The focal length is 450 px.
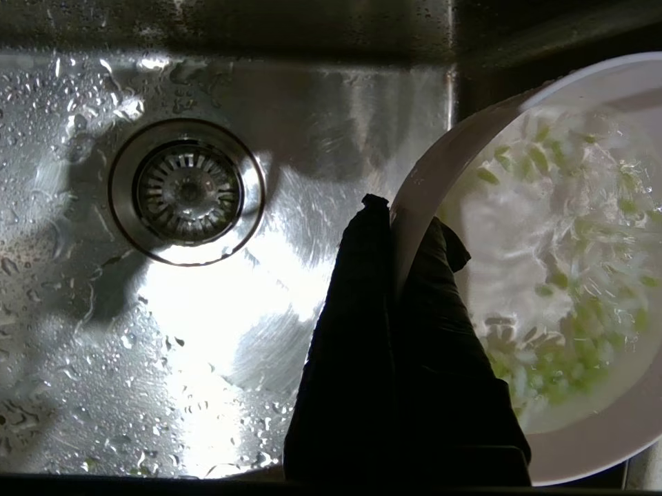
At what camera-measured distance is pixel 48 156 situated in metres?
0.325

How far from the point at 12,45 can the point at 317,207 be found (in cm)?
23.8

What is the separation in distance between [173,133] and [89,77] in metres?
0.065

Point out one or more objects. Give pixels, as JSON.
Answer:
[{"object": "bowl", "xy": [564, 275]}]

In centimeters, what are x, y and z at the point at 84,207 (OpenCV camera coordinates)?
(-18.2, -3.0, 34.0)

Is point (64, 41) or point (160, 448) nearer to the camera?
point (64, 41)

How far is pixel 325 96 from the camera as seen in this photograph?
1.210ft

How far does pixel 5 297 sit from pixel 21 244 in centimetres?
4.2

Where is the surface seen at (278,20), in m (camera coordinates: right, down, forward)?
(-0.034, -0.153, 0.304)

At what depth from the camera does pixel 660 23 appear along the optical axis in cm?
21.3

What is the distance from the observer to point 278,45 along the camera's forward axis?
1.107 ft

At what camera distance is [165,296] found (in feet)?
1.221

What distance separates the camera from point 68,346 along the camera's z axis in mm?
360

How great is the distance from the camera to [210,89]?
34.7cm

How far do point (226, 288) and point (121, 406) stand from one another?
0.438 ft

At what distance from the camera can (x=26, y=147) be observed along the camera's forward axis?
0.320 meters

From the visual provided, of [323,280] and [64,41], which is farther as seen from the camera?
[323,280]
